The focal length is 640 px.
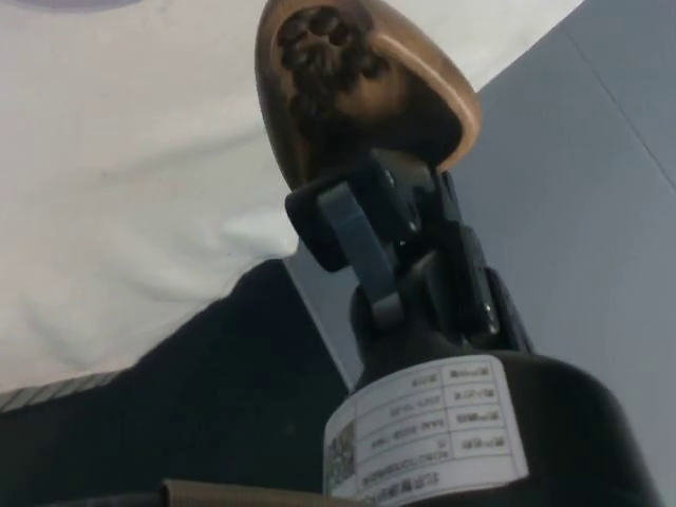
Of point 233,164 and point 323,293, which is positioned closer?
point 233,164

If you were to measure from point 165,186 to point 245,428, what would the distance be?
836mm

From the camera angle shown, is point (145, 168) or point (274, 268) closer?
point (145, 168)

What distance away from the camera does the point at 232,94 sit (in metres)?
0.47

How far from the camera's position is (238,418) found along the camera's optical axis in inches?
50.16

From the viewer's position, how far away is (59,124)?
0.41 m

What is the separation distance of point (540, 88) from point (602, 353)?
532 mm

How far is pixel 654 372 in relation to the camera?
1220 millimetres

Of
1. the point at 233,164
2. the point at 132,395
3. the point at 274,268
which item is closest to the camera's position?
the point at 233,164

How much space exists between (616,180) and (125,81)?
1032 millimetres

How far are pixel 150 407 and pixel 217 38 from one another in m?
0.85

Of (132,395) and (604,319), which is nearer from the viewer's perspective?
(132,395)

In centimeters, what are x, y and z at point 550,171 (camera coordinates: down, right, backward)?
(-18.3, 41.4, -126.9)

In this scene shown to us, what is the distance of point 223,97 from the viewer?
0.47 metres

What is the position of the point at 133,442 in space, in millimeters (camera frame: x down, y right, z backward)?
(292, -340, -1066)

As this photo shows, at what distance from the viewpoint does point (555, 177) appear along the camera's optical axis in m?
1.27

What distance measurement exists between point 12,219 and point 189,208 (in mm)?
164

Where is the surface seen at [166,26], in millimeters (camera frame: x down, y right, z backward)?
(-138, -101, -375)

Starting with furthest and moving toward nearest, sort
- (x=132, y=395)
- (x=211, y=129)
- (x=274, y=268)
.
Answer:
(x=274, y=268)
(x=132, y=395)
(x=211, y=129)

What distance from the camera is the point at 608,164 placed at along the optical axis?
1.21 m

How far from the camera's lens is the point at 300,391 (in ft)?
4.70

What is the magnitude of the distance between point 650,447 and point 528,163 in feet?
1.96

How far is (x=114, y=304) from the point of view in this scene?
0.73 meters
